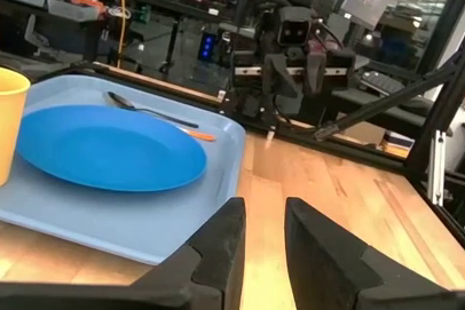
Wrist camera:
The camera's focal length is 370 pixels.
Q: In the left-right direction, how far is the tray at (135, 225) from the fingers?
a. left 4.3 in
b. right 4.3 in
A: a
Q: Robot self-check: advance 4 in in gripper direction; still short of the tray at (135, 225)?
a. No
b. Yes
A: b
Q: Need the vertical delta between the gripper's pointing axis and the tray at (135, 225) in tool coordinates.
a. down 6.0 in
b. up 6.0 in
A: a
